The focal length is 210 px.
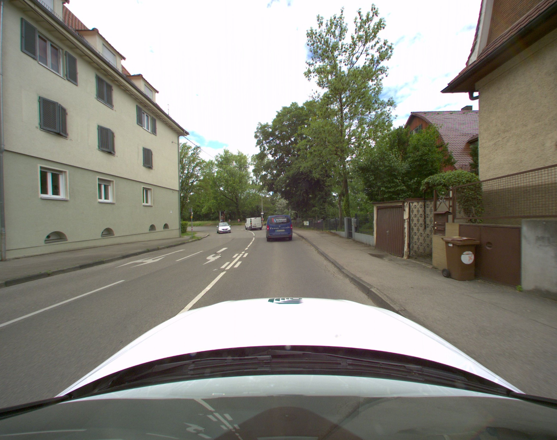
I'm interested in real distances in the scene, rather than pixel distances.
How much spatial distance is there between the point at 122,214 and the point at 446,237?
17254mm

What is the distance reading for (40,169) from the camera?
30.4 feet

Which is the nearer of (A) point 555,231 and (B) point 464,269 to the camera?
(A) point 555,231

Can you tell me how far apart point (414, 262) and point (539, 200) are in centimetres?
335

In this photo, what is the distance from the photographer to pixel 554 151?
4.26 meters

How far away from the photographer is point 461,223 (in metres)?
4.98

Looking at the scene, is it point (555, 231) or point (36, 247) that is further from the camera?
point (36, 247)

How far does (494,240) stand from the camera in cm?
423

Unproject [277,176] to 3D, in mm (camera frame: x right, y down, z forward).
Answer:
(-640, -5567, 27677)

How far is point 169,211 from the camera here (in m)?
19.7

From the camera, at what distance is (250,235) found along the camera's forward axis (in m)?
20.8

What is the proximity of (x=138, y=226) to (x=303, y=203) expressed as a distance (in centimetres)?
1862

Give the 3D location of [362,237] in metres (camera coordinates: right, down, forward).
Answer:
(4.30, 0.97, 11.21)

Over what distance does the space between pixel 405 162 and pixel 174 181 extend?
65.1ft

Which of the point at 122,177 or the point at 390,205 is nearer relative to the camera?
the point at 390,205

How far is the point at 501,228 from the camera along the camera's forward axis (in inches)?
160

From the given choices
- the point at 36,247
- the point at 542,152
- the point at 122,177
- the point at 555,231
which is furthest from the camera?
the point at 122,177

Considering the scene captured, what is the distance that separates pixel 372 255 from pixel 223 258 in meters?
5.96

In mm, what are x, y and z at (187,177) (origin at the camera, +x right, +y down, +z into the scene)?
(-17872, -7579, 39181)

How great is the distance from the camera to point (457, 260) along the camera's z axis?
4.57 m

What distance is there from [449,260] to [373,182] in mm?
5580

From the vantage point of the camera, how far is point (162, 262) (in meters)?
8.57

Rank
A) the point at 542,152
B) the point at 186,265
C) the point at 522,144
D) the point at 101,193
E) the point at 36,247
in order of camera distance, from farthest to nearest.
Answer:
the point at 101,193 > the point at 36,247 > the point at 186,265 > the point at 522,144 > the point at 542,152
